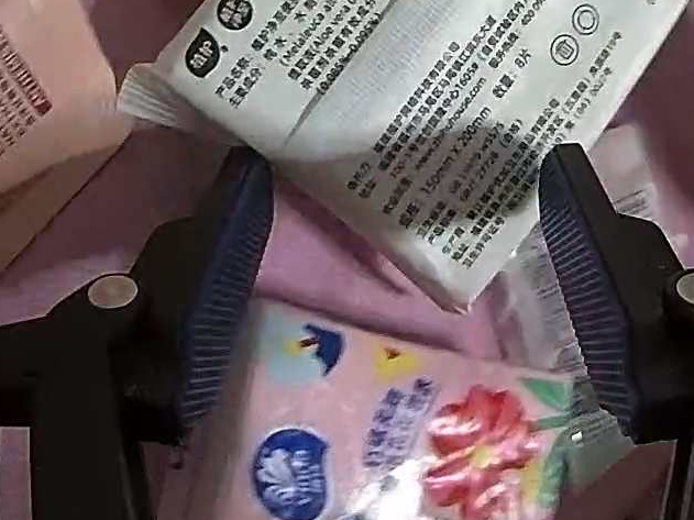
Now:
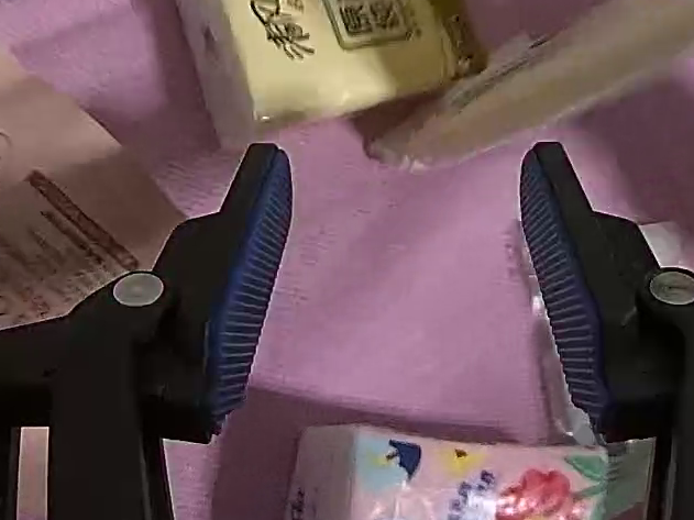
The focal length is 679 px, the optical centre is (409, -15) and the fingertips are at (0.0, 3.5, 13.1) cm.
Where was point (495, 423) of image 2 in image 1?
[439, 325]
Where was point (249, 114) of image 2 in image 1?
out of view
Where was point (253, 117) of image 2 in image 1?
out of view
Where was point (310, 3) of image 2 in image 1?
out of view
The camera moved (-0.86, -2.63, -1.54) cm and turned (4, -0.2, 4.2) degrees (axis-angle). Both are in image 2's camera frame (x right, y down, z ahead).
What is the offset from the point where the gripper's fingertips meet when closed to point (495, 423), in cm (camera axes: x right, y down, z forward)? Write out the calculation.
Same point in image 1: (439, 325)
Lens distortion: too large to triangulate
Depth ~ 15.1 cm
Right of the camera ~ 2.3 cm
Down from the camera ~ 11.5 cm
Offset = (right, down, depth) - fingertips = (2.3, 11.5, 15.1) - (0.0, 3.5, 13.1) = (2.3, 8.0, 2.0) cm
Between the fingers? no
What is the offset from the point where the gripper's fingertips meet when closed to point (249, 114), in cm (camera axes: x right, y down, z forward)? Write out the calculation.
Same point in image 1: out of view, so can't triangulate
Depth ~ 14.2 cm
Right of the camera ~ -3.5 cm
Down from the camera ~ 2.8 cm
Offset = (right, down, depth) - fingertips = (-3.5, 2.8, 14.2) - (0.0, 3.5, 13.1) = (-3.5, -0.7, 1.1) cm
Between the fingers? maybe
